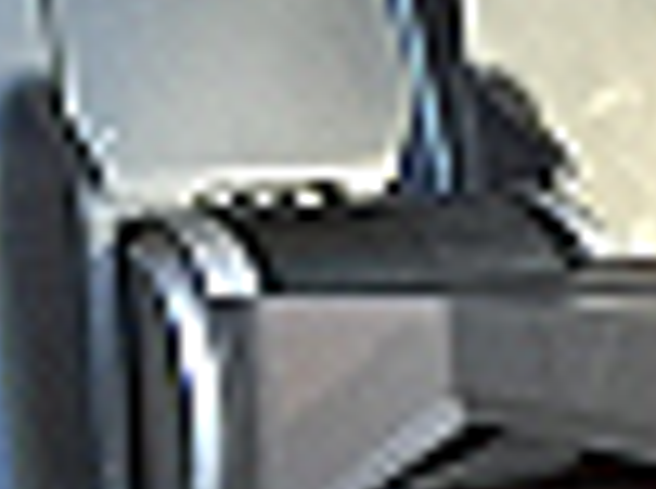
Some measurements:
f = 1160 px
which one closer to camera, the point at (302, 135) or the point at (276, 225)?
A. the point at (302, 135)
B. the point at (276, 225)
B. the point at (276, 225)
which one closer to camera, the point at (19, 392) or the point at (546, 379)?
A. the point at (546, 379)
B. the point at (19, 392)
A. the point at (546, 379)
which one closer to camera, the point at (32, 83) or the point at (430, 96)?
A. the point at (430, 96)
B. the point at (32, 83)
B. the point at (32, 83)
How far from the point at (546, 379) is the point at (19, 392)?
A. 22.1 centimetres
B. 12.9 centimetres
C. 4.4 centimetres
D. 7.5 centimetres
A. 22.1 centimetres
Let me know the depth of the point at (19, 443).
A. 40.4 centimetres
B. 18.7 centimetres
C. 27.5 centimetres
D. 12.7 centimetres
A. 40.4 centimetres
Estimate, in the real 3D scene, the distance from the point at (302, 135) to the point at (276, 225).
A. 2.5 centimetres
B. 11.0 centimetres
C. 23.2 centimetres
D. 5.2 centimetres
B. 11.0 centimetres
